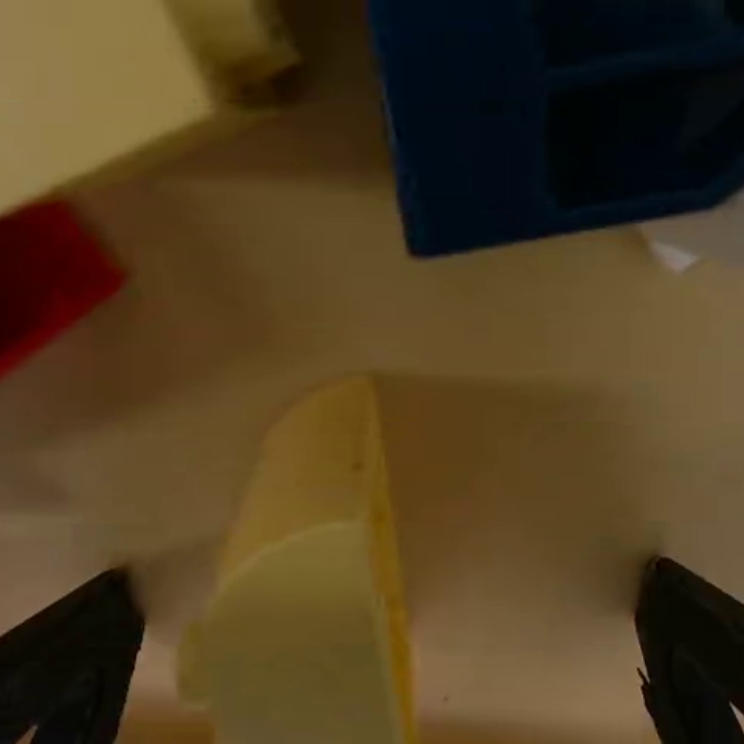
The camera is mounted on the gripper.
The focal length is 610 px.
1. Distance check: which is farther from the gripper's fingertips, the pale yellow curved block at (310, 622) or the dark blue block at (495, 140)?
The dark blue block
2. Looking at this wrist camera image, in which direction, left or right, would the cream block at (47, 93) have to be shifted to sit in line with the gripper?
Right
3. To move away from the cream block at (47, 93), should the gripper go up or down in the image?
Down
